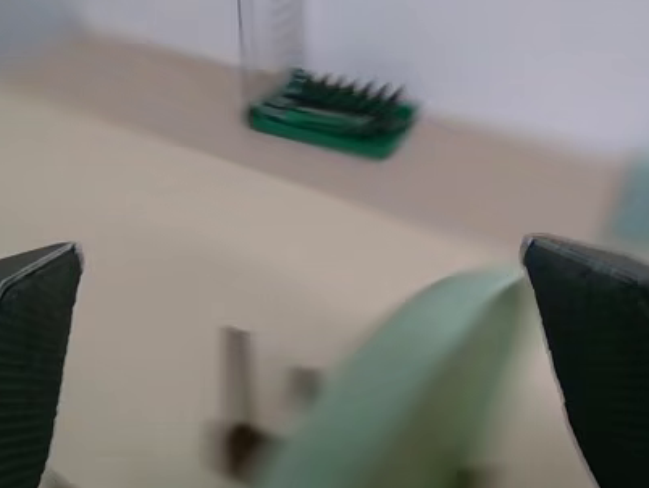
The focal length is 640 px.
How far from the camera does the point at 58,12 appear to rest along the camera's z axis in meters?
0.827

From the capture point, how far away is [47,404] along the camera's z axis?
0.270ft

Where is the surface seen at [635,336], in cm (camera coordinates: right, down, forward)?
(3.5, 1.1, 7.8)

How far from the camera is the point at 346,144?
25.21 inches

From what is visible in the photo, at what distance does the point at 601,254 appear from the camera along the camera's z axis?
91 mm

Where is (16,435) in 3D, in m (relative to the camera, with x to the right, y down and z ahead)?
(-0.036, 0.023, 0.072)

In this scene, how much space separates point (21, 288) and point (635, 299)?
0.072 metres

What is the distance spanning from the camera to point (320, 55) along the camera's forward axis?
0.692 metres

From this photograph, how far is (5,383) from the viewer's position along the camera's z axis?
6.9 centimetres

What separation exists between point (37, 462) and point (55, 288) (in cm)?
2.3

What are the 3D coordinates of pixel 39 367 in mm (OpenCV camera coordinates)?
(-37, 16, 79)

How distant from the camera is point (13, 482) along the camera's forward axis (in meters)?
0.071

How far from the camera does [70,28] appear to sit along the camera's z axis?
2.730 feet

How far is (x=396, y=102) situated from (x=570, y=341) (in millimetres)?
608

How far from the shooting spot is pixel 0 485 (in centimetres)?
6.8
